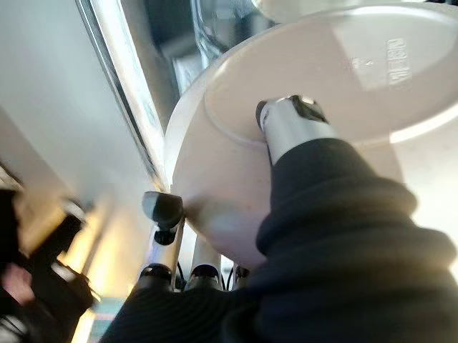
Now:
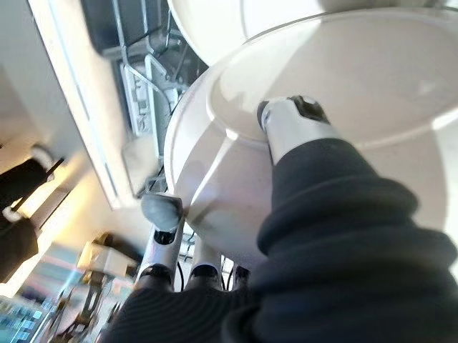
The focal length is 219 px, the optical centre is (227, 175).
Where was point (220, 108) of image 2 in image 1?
[346, 27]
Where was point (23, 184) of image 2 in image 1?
[65, 239]
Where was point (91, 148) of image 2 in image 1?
[157, 159]
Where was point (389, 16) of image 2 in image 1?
out of view
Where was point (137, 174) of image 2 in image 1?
hidden
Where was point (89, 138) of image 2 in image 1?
[155, 149]
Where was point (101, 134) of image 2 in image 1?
[165, 141]
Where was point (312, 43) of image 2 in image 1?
out of view
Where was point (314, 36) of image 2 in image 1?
out of view
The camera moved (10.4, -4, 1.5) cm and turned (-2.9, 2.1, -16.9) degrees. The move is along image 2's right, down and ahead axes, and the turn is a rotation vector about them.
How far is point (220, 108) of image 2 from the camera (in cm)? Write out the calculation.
Match in image 1: (346, 27)
Lens distortion: small
Corrected for the turn = (346, 27) rotated by (2.9, -2.1, 16.9) degrees = (379, 55)
Disparity in x = 379 - 220 = 159 px
Pixels from centre = 379 - 227 = 152 px
Depth = (focal length * move right - pixels from centre * move ahead) / disparity = (219 * 10.4 - 152 * 1.5) / 159 = (2277.6 - 228) / 159 = 2049.6 / 159 = 12.9 cm
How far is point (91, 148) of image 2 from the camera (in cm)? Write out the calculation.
Match in image 1: (157, 159)
Lens distortion: small
Corrected for the turn = (157, 159) rotated by (2.9, -2.1, 16.9) degrees = (157, 126)
Disparity in x = 157 - 91 = 66 px
Pixels from centre = 157 - 227 = -70 px
Depth = (focal length * move right - pixels from centre * move ahead) / disparity = (219 * 10.4 - (-70) * 1.5) / 66 = (2277.6 - (-105)) / 66 = 2382.6 / 66 = 36.1 cm
